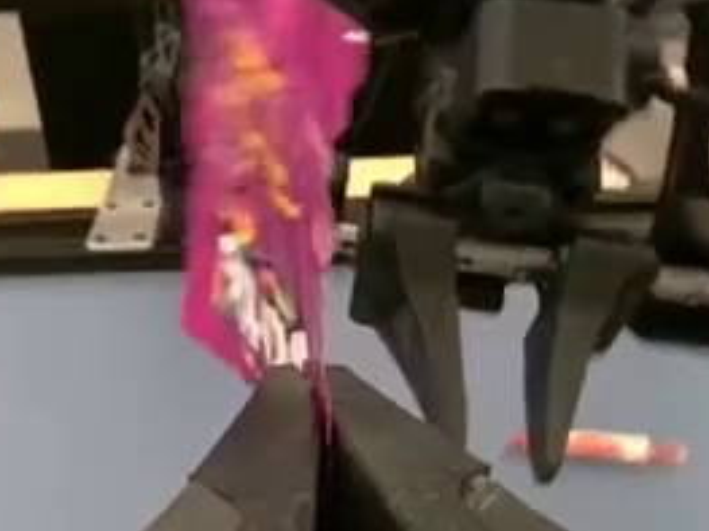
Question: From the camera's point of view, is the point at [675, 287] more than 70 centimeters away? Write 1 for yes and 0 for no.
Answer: 0

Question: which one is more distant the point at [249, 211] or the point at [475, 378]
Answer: Between the point at [249, 211] and the point at [475, 378], the one lying at greater depth is the point at [475, 378].

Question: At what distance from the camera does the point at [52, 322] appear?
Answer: The camera sees the point at [52, 322] at a depth of 59.6 centimeters.

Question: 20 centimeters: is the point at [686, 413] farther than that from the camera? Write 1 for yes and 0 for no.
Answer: 1

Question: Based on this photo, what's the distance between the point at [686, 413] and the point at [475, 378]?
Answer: From the point at [686, 413] to the point at [475, 378] it is 11.8 centimeters.

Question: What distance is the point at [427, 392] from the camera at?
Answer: The distance between the lens and the point at [427, 392] is 28.3 centimeters.

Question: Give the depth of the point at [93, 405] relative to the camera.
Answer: From the viewpoint of this photo, the point at [93, 405] is 52.2 centimeters away.

